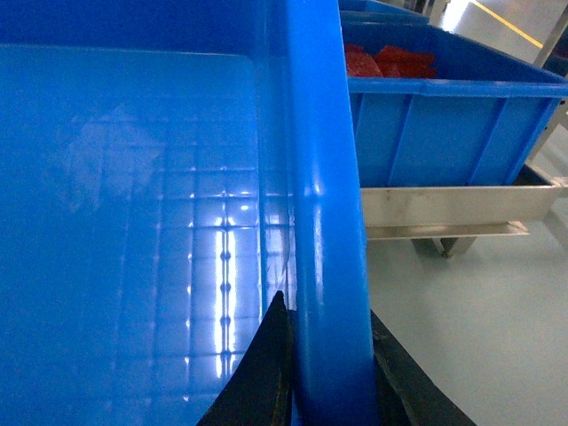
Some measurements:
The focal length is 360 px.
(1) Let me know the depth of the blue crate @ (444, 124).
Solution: ~48.9 centimeters
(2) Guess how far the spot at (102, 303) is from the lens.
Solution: ~21.7 centimeters
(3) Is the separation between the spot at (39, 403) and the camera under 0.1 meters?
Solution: no
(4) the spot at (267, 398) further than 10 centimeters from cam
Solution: no
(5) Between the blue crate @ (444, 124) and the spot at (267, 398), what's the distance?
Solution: ~50.5 centimeters
